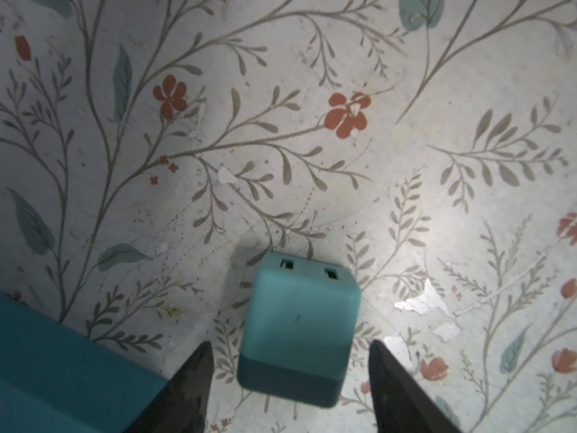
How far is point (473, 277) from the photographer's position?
106mm

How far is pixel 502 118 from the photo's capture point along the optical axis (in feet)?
0.319

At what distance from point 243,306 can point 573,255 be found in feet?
0.477

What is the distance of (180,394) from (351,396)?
0.281 feet

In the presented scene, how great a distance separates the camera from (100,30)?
10.4 cm

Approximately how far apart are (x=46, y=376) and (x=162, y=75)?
129 millimetres

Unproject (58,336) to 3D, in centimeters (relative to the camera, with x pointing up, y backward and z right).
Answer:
(-5.5, -11.8, -11.2)

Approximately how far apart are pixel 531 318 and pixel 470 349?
2.9 cm

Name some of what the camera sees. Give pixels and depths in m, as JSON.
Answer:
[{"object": "teal power strip", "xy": [18, 356], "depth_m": 0.104}, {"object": "plug", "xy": [299, 322], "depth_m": 0.088}]

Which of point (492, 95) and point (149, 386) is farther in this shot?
point (149, 386)

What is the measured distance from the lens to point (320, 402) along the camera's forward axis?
0.301 feet

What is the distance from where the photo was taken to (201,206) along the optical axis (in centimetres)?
11.1

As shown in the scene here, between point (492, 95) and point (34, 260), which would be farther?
point (34, 260)

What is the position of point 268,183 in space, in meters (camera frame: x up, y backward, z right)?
(0.014, -0.107, -0.009)

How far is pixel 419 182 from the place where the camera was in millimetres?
103

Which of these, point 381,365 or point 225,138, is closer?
point 381,365

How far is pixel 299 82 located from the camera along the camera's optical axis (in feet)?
0.331

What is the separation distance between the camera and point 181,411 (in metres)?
0.071
